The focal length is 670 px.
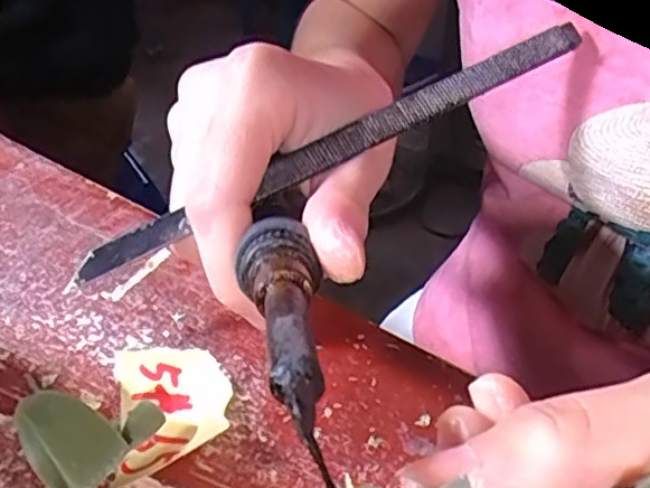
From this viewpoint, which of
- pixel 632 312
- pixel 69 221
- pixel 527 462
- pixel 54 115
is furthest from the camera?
pixel 54 115

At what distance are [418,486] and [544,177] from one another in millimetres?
166

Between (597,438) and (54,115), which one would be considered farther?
(54,115)

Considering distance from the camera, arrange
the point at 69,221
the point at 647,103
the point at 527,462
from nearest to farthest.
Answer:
the point at 527,462, the point at 647,103, the point at 69,221

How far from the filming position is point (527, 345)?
1.028 ft

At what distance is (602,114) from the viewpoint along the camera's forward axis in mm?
214

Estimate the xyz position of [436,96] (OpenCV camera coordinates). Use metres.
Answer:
(0.033, -0.044, 0.200)

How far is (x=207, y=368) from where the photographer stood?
0.604ft

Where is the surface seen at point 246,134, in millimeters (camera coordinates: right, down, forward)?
(-21, -29, 178)

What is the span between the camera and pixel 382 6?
0.375 meters

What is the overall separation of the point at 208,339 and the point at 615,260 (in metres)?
0.180

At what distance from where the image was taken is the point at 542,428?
109 mm

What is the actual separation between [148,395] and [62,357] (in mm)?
36

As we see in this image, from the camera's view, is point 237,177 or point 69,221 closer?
point 237,177

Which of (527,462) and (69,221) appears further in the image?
(69,221)

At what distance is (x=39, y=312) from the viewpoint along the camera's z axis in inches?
8.37

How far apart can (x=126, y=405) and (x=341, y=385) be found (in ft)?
0.190

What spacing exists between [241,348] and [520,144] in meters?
0.126

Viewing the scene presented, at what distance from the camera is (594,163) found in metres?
0.222

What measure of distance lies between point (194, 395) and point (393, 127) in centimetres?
9.5

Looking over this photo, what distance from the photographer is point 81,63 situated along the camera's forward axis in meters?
0.610

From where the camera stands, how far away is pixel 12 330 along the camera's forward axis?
0.206 meters

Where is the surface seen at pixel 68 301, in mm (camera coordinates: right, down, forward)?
(-82, 18, 215)
